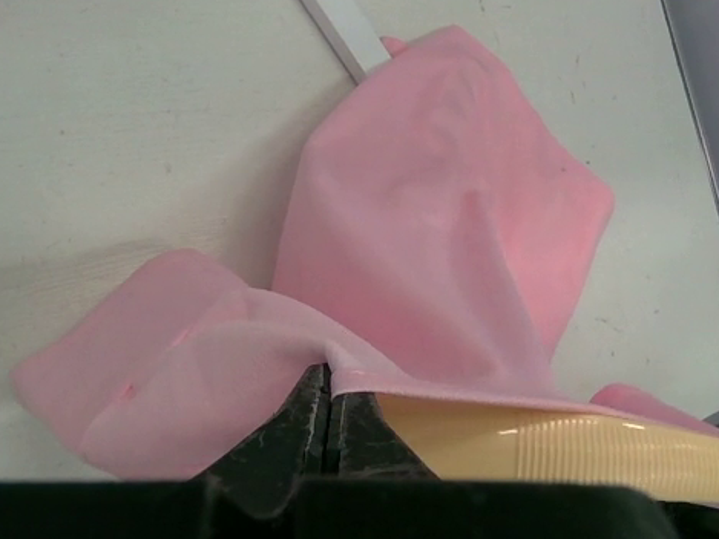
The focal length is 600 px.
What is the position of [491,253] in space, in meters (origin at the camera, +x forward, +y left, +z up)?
(0.472, -0.103, 0.012)

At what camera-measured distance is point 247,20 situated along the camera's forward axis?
1.555 feet

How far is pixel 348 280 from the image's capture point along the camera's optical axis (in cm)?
42.5

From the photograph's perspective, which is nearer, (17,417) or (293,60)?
(17,417)

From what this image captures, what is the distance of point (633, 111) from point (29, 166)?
593 millimetres

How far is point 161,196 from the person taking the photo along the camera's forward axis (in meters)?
0.42

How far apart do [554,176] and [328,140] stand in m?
0.24

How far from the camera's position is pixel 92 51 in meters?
0.42

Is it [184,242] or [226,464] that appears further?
[184,242]

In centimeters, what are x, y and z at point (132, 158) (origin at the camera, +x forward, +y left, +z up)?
(41.8, 15.6, 7.6)

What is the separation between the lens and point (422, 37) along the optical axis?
1.796 ft

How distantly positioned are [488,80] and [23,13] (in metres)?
0.36

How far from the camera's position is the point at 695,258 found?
67.9cm

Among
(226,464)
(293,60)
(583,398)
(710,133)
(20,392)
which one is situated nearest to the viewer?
(226,464)

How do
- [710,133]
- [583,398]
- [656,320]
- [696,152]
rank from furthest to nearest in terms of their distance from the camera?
[710,133], [696,152], [656,320], [583,398]

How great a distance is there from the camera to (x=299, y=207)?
43.6 cm

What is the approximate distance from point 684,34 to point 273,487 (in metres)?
0.87

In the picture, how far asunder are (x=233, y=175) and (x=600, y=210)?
1.197 feet

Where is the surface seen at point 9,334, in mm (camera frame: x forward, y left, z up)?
(366, 216, -40)

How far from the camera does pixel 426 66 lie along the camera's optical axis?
0.51m

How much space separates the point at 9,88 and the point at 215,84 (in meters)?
0.14

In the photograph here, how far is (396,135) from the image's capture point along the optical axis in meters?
0.48

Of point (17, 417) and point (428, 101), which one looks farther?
point (428, 101)
